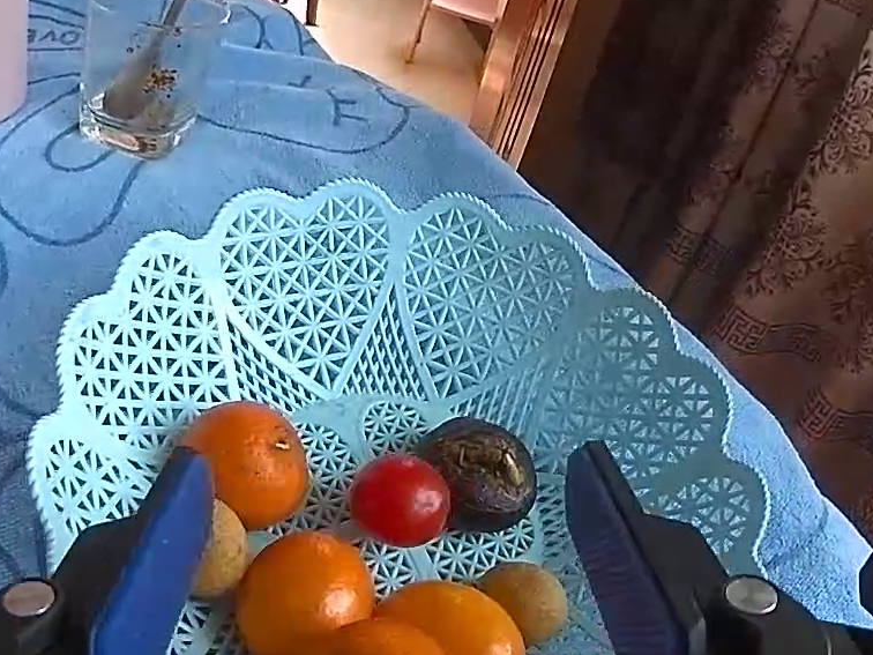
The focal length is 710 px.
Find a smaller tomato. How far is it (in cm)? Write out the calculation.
Position in the image: (398, 493)
Opposite edges: (357, 473), (444, 525)
Apparent size = √((444 - 357)² + (525 - 473)²) = 101 px
Physical size ≈ 2.9 cm
Distance = focal length · physical size / apparent size = 710 · 2.9 / 101 = 20.4 cm
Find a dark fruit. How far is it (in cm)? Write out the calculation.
Position in the image: (489, 473)
Opposite edges: (456, 418), (509, 527)
Apparent size = √((509 - 456)² + (527 - 418)²) = 121 px
Physical size ≈ 3.9 cm
Distance = focal length · physical size / apparent size = 710 · 3.9 / 121 = 22.9 cm
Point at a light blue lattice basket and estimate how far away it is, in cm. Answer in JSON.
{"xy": [380, 321], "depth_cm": 26.6}
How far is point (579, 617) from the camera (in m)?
0.20
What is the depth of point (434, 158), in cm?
37.9
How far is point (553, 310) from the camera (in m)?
0.26
